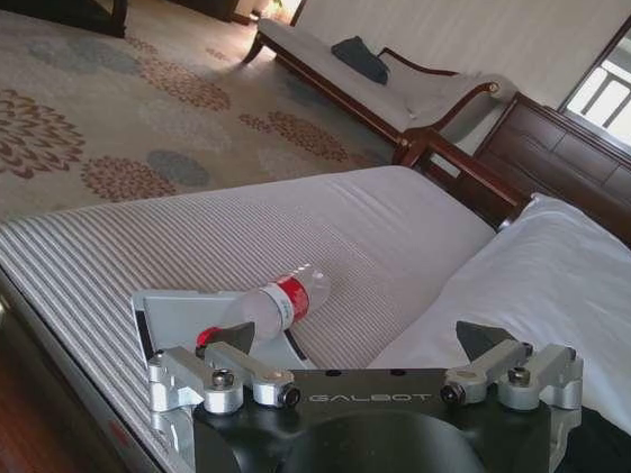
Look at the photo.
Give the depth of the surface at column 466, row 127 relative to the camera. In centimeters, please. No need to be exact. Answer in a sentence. In this image, the depth of the surface at column 466, row 127 is roughly 309 cm.
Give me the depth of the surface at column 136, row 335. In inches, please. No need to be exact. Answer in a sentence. The surface at column 136, row 335 is at a depth of 19 in.
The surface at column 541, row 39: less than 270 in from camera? Yes.
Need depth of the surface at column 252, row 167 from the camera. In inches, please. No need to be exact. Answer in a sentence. Looking through the camera, the surface at column 252, row 167 is about 81 in away.
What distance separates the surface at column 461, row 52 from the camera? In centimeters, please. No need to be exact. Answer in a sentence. The estimated depth of the surface at column 461, row 52 from the camera is 334 cm.
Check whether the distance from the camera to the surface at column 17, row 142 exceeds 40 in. Yes.
